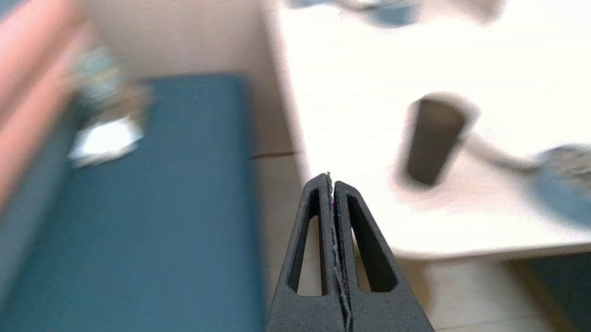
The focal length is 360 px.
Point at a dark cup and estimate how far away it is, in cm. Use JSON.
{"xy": [440, 122], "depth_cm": 45.5}
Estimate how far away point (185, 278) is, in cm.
75.4
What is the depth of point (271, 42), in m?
1.44
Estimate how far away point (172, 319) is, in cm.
68.9
